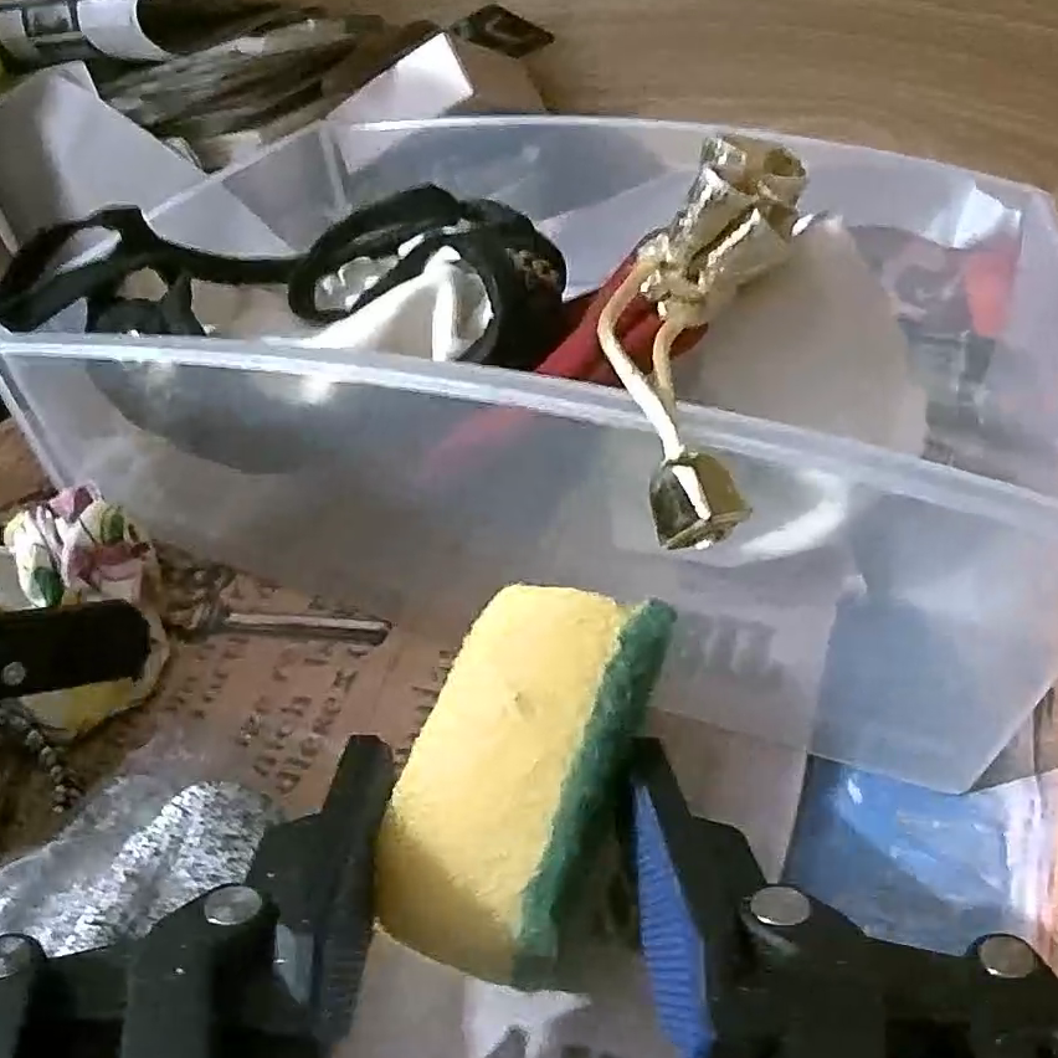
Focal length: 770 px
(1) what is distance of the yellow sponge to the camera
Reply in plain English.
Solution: 10.2 centimeters from the camera.
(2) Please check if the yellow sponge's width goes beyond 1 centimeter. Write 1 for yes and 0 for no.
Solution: 1
